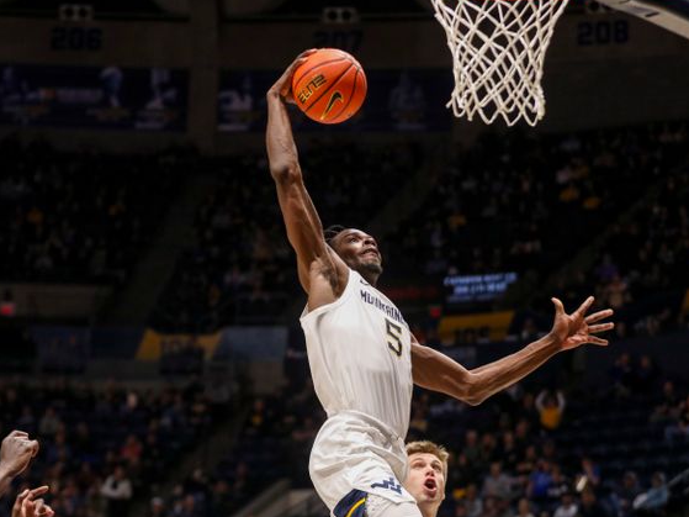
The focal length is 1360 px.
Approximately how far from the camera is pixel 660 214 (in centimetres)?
2220

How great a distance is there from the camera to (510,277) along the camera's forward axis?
2317 centimetres

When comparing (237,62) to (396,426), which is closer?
(396,426)

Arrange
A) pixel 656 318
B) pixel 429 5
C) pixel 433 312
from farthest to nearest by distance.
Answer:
pixel 429 5, pixel 433 312, pixel 656 318

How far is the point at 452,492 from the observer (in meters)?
16.9

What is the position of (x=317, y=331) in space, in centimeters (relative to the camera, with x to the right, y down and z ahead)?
(-11, 29, 547)

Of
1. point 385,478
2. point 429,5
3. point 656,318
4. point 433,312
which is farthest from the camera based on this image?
point 429,5

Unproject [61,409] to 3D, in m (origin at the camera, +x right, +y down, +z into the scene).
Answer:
(-4.78, 2.53, 22.91)

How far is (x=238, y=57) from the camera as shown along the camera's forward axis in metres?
29.1

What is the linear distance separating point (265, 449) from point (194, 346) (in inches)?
150

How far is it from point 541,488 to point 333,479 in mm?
11056

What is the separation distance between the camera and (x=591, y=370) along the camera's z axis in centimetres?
1985

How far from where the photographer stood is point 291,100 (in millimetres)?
5870

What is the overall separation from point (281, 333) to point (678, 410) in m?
8.68

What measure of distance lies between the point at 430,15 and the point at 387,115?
231cm

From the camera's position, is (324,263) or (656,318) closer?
(324,263)

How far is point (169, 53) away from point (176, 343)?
7.72 m

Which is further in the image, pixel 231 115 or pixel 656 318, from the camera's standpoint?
pixel 231 115

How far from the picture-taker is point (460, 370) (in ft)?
20.3

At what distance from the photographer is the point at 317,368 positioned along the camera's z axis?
5.50 m

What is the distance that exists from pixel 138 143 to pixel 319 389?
978 inches

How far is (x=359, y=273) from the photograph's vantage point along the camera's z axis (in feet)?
19.0

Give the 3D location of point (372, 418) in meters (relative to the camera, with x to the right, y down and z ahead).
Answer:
(0.11, 0.63, 5.37)
